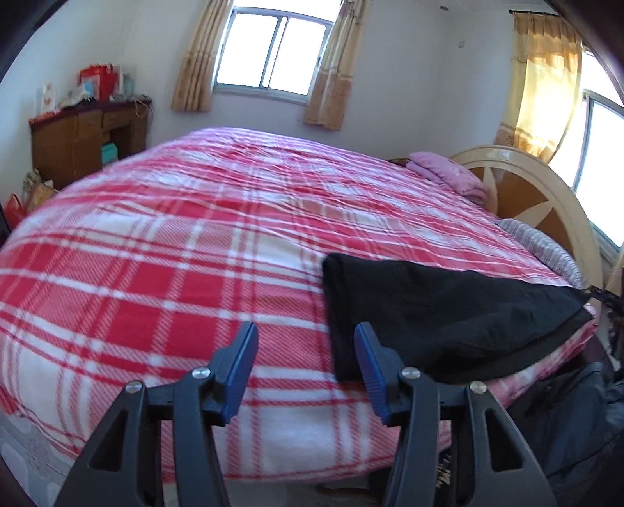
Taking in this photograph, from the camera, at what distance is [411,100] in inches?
76.62

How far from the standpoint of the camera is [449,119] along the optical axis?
5.925 feet

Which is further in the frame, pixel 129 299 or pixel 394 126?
pixel 394 126

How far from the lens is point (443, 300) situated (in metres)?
0.20

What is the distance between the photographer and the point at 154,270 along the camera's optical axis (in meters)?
0.14

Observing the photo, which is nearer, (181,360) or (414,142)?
(181,360)

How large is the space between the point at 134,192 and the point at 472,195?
155.6 centimetres

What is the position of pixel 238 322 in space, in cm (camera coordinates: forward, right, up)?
(14.1, -4.1, -3.5)

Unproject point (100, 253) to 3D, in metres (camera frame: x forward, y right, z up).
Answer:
(0.132, -0.155, 0.009)

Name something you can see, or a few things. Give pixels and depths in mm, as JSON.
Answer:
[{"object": "bed", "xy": [156, 273], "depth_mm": 142}, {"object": "pants", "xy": [429, 312], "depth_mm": 189}]

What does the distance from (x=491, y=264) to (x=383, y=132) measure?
2.27 metres

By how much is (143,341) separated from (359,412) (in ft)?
0.42

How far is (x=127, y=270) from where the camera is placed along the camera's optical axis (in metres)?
0.13

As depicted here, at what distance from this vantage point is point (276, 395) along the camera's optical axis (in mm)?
113

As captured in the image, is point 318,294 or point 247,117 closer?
point 318,294

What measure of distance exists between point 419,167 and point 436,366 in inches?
62.11

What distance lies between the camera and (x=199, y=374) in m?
0.07

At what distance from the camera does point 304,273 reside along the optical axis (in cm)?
20.4
